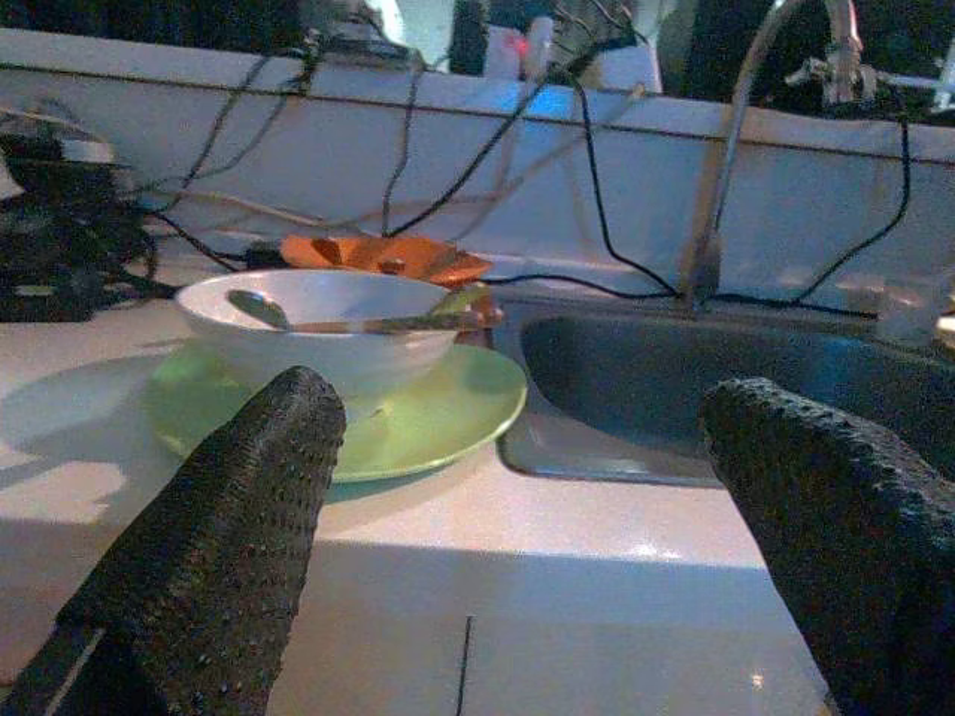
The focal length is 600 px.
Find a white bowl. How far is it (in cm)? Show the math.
Pixel: (363, 364)
Edge pixels: (195, 333), (446, 351)
Span in the image = √((446 - 195)² + (351 - 333)²) = 252 px
Physical span ≈ 12.7 cm
Depth = focal length · physical span / span in the image = 600 · 12.7 / 252 = 30.2 cm
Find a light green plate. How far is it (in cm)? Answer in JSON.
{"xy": [469, 399], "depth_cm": 38.4}
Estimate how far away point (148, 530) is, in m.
0.062
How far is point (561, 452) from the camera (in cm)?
34.0
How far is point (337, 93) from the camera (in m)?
0.654
